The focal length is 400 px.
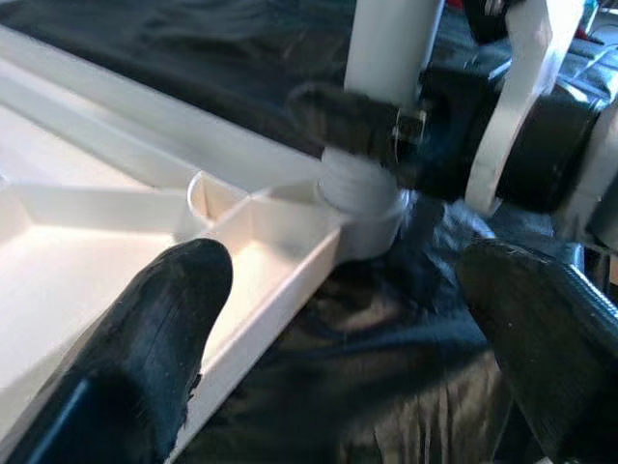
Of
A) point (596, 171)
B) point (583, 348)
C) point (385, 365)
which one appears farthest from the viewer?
point (385, 365)

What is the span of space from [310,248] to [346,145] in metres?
0.064

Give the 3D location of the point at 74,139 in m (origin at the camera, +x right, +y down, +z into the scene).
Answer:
(-0.165, -0.065, 0.275)

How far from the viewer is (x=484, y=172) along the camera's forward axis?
136 mm

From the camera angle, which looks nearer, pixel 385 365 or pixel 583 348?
pixel 583 348

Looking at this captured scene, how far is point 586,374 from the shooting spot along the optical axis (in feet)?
0.203

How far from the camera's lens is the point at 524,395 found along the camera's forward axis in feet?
0.250

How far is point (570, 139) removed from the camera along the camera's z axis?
0.125 metres

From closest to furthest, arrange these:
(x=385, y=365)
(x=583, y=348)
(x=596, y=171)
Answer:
(x=583, y=348) → (x=596, y=171) → (x=385, y=365)

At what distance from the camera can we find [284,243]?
215mm

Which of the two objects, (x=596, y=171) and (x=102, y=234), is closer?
(x=596, y=171)

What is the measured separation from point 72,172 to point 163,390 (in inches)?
9.13

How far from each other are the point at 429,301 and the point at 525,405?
12.3 centimetres

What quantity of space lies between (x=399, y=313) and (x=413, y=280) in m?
0.024

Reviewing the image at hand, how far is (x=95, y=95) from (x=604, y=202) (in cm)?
32.8

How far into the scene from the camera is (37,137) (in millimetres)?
280

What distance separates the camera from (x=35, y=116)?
29.6 centimetres

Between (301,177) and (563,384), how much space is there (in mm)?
178

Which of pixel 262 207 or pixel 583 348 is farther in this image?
pixel 262 207

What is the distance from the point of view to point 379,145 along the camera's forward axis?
0.155 meters

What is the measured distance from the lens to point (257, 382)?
0.542ft

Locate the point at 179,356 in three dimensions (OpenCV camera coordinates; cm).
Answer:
(-2.4, 2.2, 7.1)

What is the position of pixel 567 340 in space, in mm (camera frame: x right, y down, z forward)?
(43, 18, 66)
